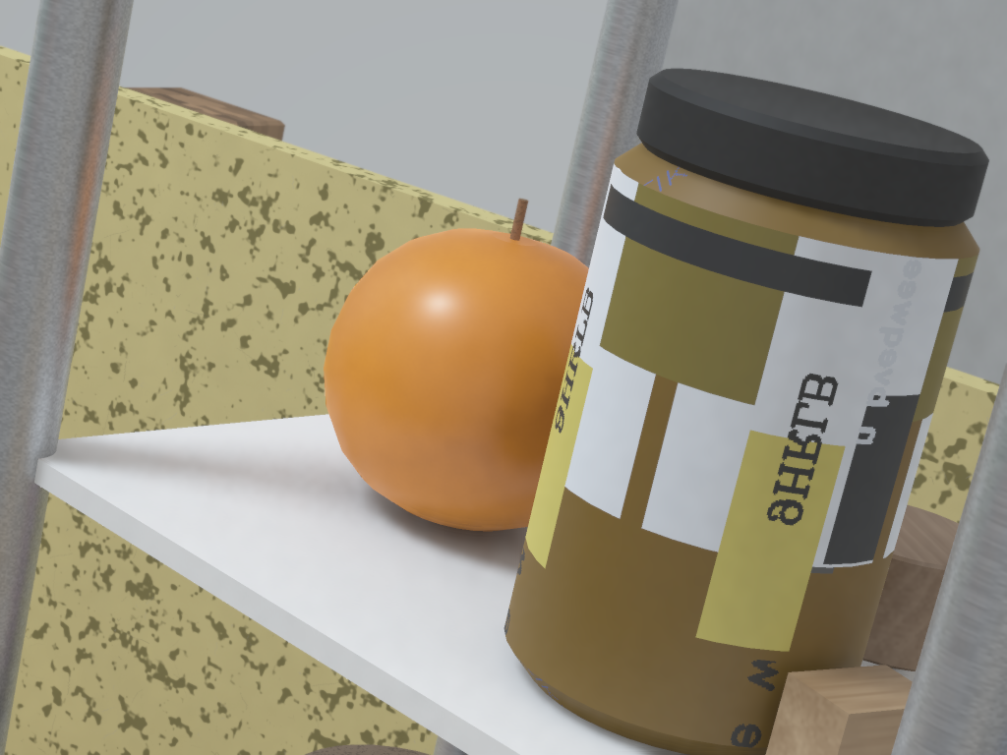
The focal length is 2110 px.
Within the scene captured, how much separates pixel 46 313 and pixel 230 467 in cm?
6.6

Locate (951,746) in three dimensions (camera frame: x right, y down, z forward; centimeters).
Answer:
(7.2, 6.0, 34.0)

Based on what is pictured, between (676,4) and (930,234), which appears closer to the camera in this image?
(930,234)

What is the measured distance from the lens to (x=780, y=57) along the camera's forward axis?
481.5 centimetres

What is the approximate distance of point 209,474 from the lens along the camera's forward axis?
1.749 ft

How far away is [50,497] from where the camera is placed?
3.505ft

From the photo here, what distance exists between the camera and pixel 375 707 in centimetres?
97.8

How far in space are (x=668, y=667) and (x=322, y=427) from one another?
0.193 m

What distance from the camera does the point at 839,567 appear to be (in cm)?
42.3

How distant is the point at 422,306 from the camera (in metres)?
0.502

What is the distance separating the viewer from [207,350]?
1.005 meters

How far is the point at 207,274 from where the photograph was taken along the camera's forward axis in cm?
99.9

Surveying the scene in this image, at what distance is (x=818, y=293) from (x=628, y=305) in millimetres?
39

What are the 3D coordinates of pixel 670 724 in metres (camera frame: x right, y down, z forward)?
(0.034, 0.070, 0.426)

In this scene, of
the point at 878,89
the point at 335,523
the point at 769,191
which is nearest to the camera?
the point at 769,191

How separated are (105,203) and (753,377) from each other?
0.671 m

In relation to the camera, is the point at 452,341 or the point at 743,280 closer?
the point at 743,280
